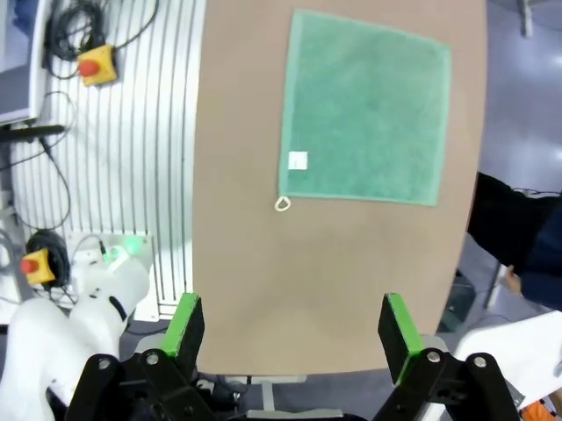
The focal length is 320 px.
Please compute the straight-line distance between pixel <450, 125> and pixel <360, 74>. Use cm. 22.2 cm
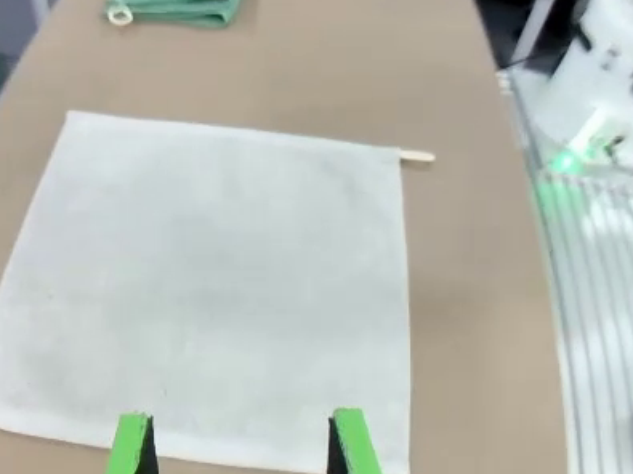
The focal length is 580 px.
Please compute the straight-line distance between pixel <84, 338> and pixel <457, 431>. Use cm. 31.1 cm
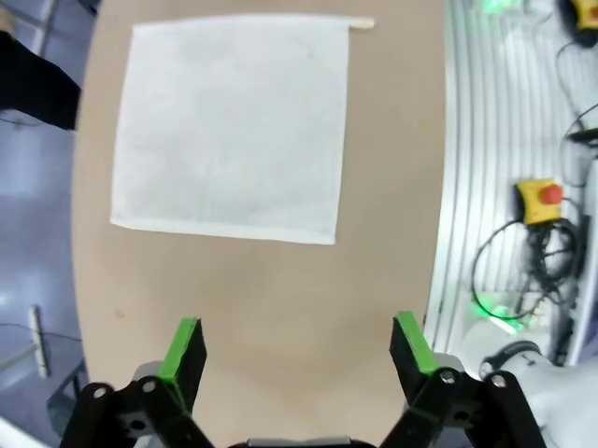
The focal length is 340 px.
Please compute the straight-line distance between pixel <437, 136> and pixel <87, 427>. Use cm. 49.5 cm
